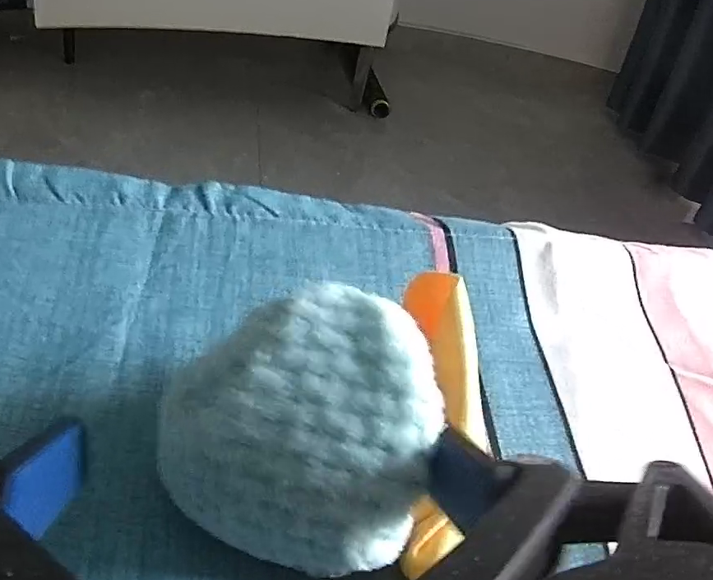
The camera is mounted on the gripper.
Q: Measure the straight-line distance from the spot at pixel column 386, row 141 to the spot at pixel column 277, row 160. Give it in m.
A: about 0.225 meters
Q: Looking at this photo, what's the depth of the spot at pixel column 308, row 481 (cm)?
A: about 13.0 centimeters
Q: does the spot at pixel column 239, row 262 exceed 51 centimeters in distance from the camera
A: no
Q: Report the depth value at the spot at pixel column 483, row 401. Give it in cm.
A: about 23.0 centimeters
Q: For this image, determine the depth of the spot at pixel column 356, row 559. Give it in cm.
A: about 13.5 centimeters
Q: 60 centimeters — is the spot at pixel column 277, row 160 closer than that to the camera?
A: no
